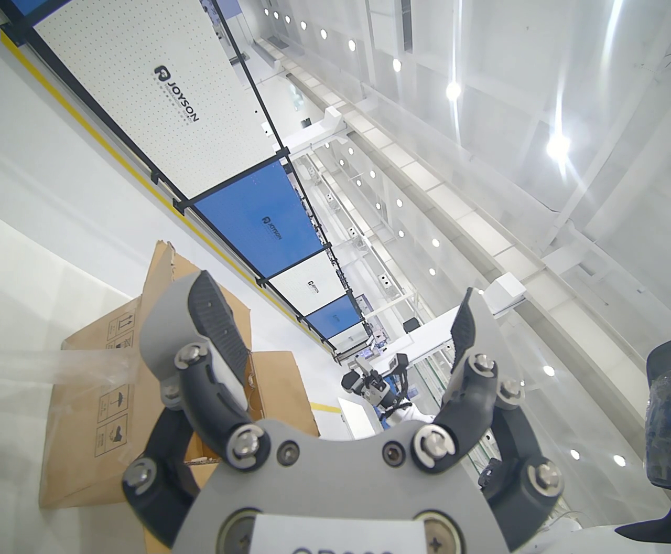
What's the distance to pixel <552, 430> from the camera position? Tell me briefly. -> Looks like 16.6 ft.
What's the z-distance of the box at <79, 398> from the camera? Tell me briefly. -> Depth: 1.0 ft.
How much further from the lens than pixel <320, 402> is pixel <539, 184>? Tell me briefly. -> by 2.5 ft
